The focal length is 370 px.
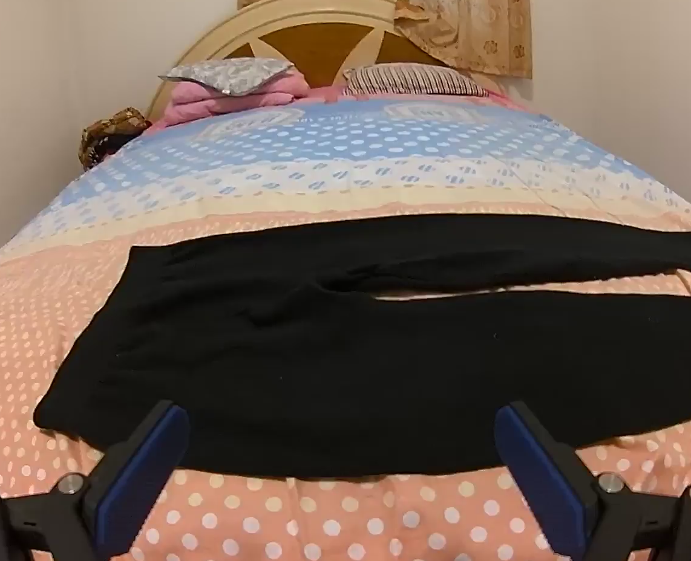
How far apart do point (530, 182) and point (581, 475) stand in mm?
616

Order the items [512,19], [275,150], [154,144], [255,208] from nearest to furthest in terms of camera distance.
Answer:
[255,208], [275,150], [154,144], [512,19]

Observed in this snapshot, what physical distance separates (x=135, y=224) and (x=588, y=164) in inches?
35.48

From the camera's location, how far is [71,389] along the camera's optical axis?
23.4cm

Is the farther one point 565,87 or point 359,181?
point 565,87

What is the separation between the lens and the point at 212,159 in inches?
29.68

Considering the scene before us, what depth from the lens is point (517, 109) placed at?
4.092 feet

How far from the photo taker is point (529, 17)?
1483 millimetres

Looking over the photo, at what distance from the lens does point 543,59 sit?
1627 mm

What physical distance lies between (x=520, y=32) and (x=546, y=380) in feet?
6.914

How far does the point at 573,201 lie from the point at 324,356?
1.620 feet

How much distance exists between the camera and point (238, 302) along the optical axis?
323 millimetres

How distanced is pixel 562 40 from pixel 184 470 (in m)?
2.446

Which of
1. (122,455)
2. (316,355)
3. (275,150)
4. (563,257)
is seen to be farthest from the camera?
(275,150)

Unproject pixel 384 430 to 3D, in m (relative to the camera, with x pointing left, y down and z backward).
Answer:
(-0.024, 0.092, -0.214)

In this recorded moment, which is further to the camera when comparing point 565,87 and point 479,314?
point 565,87

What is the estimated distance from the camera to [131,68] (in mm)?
1580

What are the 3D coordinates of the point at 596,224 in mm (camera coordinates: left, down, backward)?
(-335, -78, -412)

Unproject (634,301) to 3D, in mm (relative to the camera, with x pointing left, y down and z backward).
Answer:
(-268, 16, -269)

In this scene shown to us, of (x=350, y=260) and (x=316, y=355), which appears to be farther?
(x=350, y=260)

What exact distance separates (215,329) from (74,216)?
0.545 metres

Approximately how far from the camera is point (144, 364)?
262 millimetres

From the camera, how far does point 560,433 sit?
195 millimetres
